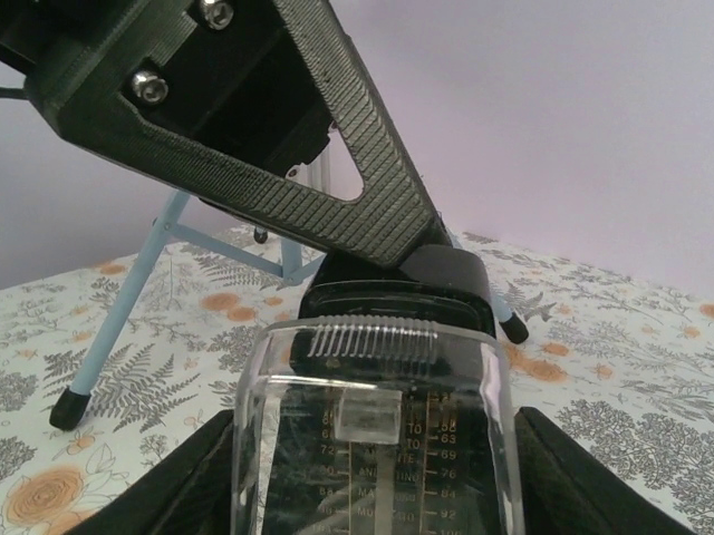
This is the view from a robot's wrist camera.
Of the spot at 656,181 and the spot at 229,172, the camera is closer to the spot at 229,172.
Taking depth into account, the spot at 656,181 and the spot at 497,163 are 20.0 centimetres apart.
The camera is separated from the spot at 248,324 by 47.0 centimetres.
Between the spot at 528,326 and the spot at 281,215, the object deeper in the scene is the spot at 528,326.
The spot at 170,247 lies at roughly 66.3 centimetres from the camera.
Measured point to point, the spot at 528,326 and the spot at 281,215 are 41.5 centimetres apart.
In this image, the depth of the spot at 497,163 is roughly 65.5 centimetres.
